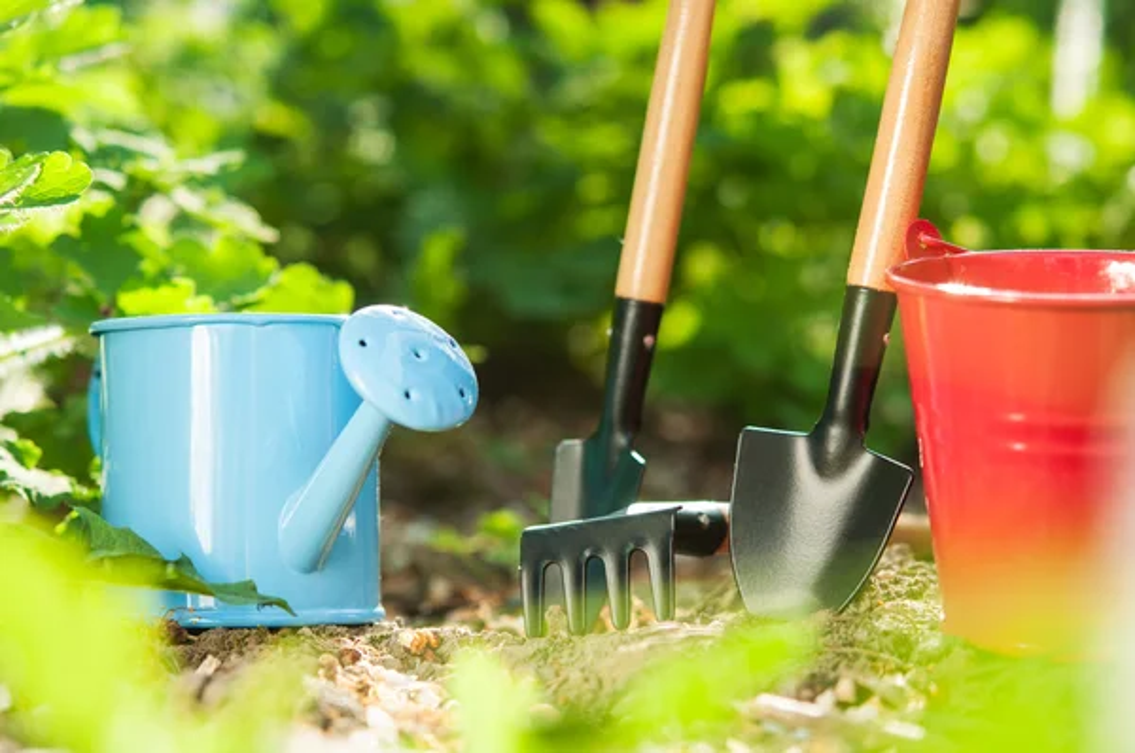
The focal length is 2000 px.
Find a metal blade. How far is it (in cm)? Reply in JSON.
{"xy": [808, 519], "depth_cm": 62.6}
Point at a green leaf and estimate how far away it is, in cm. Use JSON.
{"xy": [150, 562], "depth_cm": 59.4}
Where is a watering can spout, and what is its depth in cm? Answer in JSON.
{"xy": [390, 398], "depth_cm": 60.1}
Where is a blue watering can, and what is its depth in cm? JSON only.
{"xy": [265, 447], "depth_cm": 62.6}
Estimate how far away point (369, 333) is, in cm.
60.8
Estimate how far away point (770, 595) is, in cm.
62.1
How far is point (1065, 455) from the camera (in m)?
0.544
